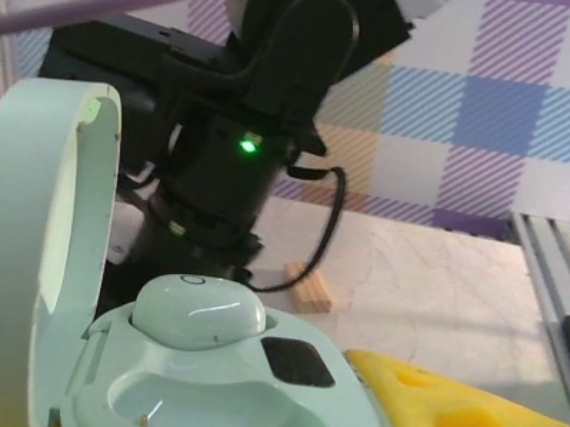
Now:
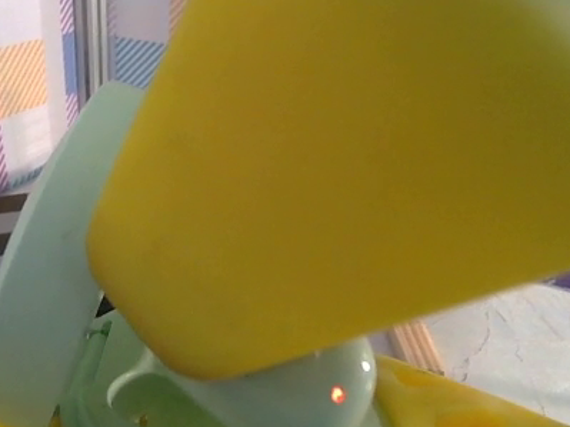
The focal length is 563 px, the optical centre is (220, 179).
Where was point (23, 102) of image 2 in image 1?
out of view
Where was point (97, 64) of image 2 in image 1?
out of view
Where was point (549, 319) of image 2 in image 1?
[422, 252]
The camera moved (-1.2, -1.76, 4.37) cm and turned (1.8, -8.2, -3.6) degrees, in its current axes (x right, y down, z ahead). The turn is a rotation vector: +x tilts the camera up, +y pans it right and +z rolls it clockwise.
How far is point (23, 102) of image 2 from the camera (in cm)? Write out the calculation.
Same point in image 1: out of view, so can't triangulate
Depth: about 73.6 cm
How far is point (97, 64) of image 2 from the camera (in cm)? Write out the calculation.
Same point in image 1: out of view, so can't triangulate
Depth: about 80.7 cm
